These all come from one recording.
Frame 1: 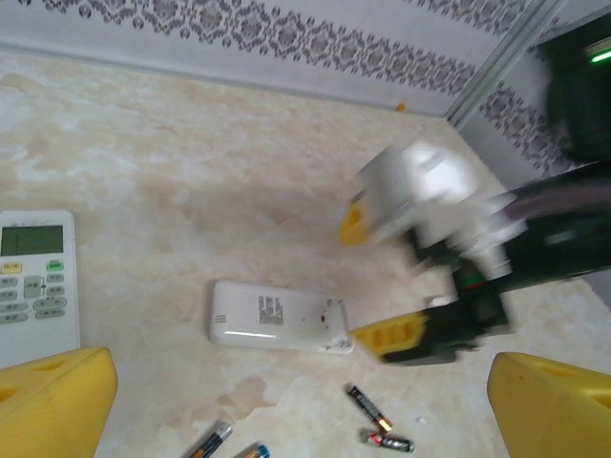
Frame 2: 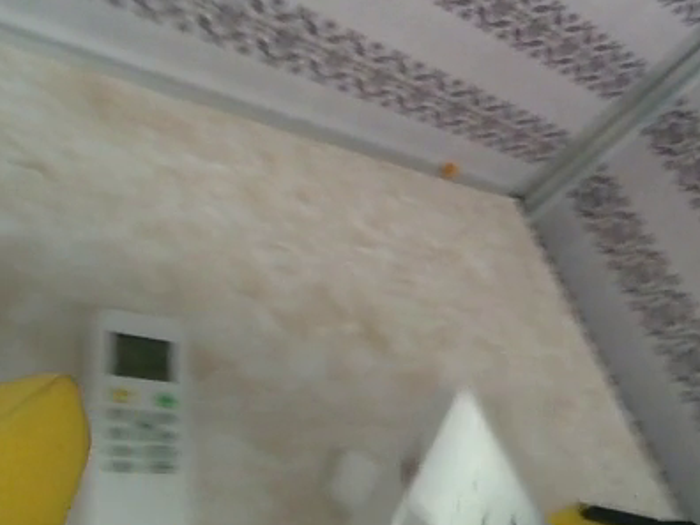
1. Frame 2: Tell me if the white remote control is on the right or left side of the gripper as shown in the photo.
Left.
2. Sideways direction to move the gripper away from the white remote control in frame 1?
Right.
